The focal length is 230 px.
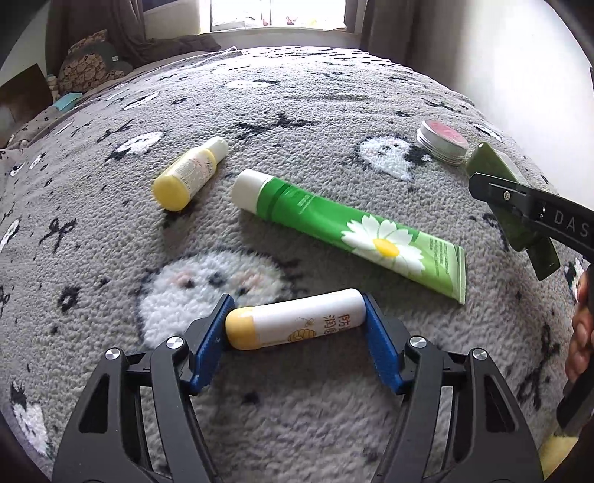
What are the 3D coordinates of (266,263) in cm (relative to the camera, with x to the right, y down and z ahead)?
(-1.8, 1.4, 13.2)

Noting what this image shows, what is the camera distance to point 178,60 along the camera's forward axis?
804 mm

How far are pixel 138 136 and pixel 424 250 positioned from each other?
354mm

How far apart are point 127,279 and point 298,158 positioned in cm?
16.7

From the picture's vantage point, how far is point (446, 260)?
12.3cm

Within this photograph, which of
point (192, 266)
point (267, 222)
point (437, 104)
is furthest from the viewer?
point (437, 104)

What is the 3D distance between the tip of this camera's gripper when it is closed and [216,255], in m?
0.055

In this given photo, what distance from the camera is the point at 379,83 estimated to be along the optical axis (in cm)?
38.5

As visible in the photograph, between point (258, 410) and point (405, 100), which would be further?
point (405, 100)

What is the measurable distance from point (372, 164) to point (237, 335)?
7.12 inches

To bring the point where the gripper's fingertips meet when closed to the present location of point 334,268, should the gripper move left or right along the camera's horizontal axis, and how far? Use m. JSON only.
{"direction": "right", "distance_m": 0.022}

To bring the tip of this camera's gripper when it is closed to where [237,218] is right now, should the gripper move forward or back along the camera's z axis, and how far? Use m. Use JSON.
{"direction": "forward", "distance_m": 0.022}

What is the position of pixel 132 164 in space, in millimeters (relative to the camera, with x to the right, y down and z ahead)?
(-187, -85, 199)

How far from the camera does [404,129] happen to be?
0.247 meters

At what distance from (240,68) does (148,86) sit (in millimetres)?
284

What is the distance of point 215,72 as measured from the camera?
0.421m

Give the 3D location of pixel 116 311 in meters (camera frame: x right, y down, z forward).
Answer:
(-0.113, 0.045, 0.105)

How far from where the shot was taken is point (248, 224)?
14.9 cm

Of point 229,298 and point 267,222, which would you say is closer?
point 229,298

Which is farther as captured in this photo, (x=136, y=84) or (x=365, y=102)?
(x=136, y=84)

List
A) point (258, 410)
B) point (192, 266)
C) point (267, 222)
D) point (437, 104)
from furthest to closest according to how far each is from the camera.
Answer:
point (437, 104)
point (267, 222)
point (192, 266)
point (258, 410)

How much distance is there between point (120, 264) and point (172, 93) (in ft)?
1.302

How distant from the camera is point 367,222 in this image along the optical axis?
138 mm

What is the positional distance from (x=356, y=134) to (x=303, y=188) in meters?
0.112

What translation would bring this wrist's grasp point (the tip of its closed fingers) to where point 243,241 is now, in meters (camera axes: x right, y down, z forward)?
(-0.034, -0.033, 0.010)

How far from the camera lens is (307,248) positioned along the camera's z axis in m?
0.139

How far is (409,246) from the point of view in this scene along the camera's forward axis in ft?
0.414
